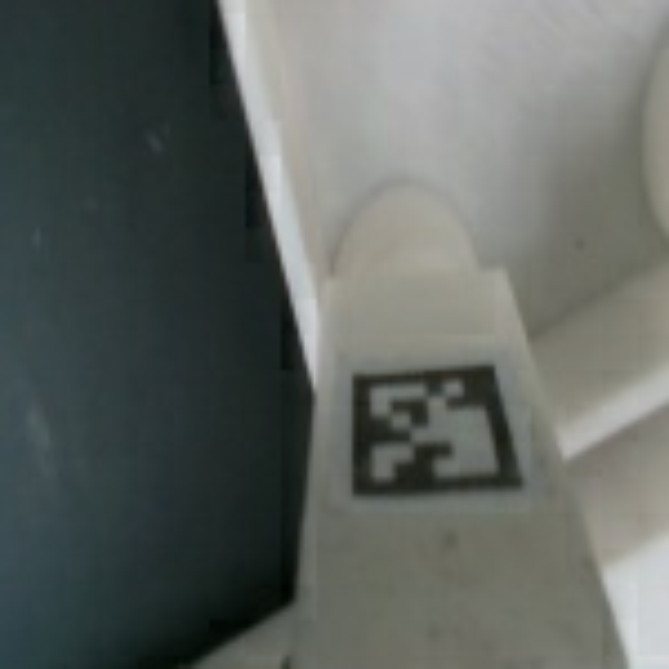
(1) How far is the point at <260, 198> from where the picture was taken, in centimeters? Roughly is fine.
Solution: roughly 15 centimeters
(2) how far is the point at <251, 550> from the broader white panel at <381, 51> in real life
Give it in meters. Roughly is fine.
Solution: roughly 0.07 meters
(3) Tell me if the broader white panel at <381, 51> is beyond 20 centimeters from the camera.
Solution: no
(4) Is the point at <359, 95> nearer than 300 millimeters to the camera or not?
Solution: yes
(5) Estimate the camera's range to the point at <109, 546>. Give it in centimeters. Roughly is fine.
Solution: roughly 17 centimeters
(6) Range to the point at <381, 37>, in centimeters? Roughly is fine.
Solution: roughly 14 centimeters
